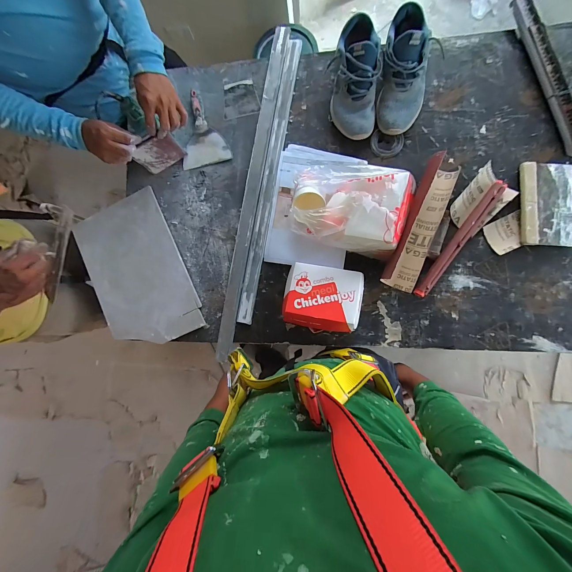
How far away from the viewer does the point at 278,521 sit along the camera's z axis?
0.225 m

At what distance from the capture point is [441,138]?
2.154ft

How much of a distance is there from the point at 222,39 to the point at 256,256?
51.31 inches

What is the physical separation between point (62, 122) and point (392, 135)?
757mm

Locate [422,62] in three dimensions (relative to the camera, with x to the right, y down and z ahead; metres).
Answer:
(0.305, -0.500, 0.589)

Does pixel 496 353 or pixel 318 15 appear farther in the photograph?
pixel 318 15

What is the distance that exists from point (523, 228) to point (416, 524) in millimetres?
684

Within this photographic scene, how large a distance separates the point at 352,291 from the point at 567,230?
50.3 centimetres

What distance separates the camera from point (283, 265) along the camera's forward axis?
0.690m

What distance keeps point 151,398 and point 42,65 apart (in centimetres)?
151.4

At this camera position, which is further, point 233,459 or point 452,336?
point 452,336

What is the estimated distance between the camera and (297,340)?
678mm

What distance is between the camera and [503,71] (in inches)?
25.28

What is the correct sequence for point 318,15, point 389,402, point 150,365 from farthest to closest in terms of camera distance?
point 318,15 → point 150,365 → point 389,402

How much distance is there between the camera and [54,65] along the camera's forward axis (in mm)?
585

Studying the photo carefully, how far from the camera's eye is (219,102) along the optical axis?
723mm

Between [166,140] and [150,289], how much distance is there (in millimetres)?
380

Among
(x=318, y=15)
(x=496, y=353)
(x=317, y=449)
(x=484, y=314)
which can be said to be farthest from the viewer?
(x=318, y=15)

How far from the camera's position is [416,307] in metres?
0.645

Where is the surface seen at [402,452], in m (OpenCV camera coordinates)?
(0.112, 0.160, 0.254)

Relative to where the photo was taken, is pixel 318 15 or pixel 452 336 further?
pixel 318 15

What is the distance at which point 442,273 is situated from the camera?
62.0 centimetres

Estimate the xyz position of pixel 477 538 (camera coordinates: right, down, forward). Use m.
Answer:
(0.128, 0.168, 0.176)
